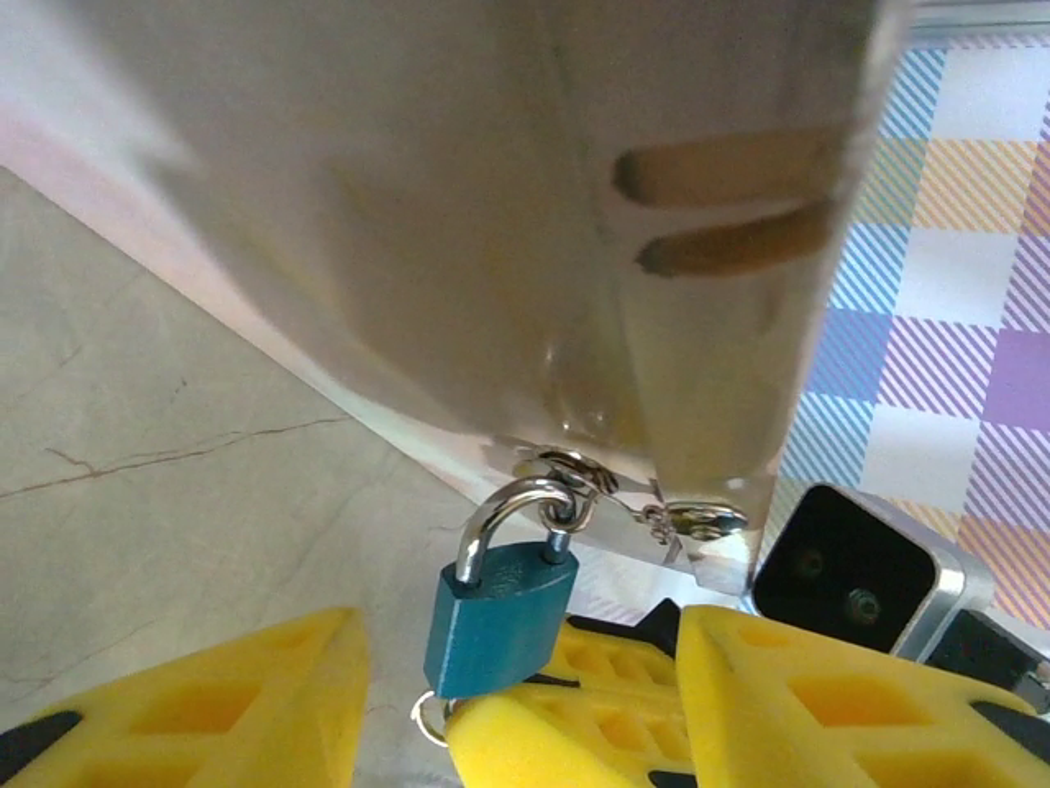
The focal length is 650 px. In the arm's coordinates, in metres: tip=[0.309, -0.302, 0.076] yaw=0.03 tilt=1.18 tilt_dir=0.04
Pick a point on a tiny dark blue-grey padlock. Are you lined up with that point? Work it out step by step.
Tiny dark blue-grey padlock: pixel (501, 603)
Spot straight below the gripper: (224, 546)
Gap right in the image ≈ 0.010 m
Gap up in the image ≈ -0.004 m
Image right, in the arm's axes = (cos(yaw), sin(yaw)) = (cos(0.03), sin(0.03)) = (1.000, 0.030)
Image up, in the arm's axes = (-sin(yaw), cos(yaw)) = (-0.030, 1.000)
Move = gap right × image right + gap up × image up = 0.010 × (1.000, 0.030) + (-0.004) × (-0.030, 1.000) = (0.010, -0.004) m
Goal = tip + move = (0.309, -0.302) + (0.010, -0.004) = (0.319, -0.306) m
Distance to move = √(0.010² + (-0.004)²) = 0.011 m
Lined up (within 0.02 m)? 0.011 < 0.02, so yes
